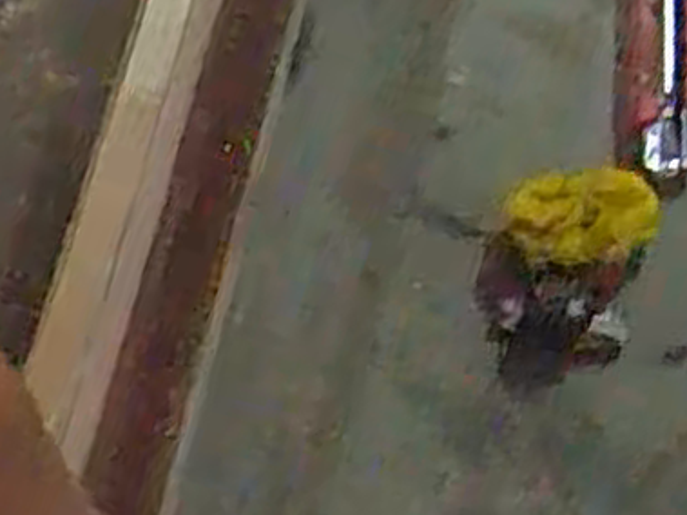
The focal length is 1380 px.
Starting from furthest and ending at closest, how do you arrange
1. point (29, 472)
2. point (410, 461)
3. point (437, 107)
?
point (437, 107)
point (410, 461)
point (29, 472)

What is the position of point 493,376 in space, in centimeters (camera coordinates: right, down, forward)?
(4.9, 3.9, 44.8)

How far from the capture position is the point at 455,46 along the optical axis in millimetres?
525

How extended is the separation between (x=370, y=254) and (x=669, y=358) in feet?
0.347

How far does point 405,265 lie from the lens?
0.467 meters

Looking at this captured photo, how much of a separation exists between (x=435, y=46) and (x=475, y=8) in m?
0.022

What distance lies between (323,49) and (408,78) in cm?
3.4

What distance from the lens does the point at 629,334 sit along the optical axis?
0.449 m

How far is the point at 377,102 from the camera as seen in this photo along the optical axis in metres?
0.510

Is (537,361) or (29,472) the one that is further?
(537,361)

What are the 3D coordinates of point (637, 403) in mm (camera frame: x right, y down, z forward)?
(95, 47, 442)

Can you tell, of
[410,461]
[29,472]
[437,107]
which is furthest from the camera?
[437,107]

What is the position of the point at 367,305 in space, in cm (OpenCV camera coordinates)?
(0.8, 1.6, 46.1)

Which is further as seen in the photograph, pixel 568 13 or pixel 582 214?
pixel 568 13

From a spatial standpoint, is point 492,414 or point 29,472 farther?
point 492,414

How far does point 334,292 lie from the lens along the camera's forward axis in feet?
1.517

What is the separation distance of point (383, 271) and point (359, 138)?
6.0 centimetres

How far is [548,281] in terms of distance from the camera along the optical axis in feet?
1.492

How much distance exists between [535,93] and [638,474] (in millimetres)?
148

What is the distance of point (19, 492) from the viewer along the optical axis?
0.334 metres

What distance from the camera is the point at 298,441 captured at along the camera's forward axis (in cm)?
43.9

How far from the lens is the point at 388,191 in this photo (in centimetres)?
49.4
